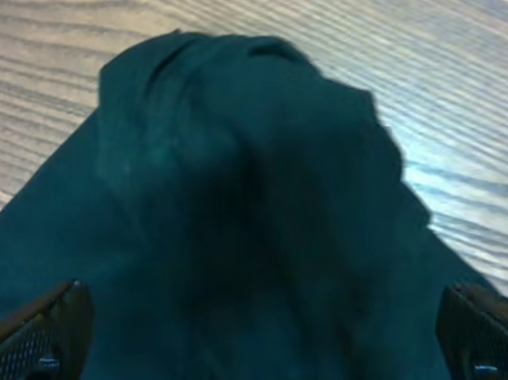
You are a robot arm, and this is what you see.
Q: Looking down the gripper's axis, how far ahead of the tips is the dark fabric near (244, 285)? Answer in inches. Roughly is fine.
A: Roughly 2 in ahead of the tips.
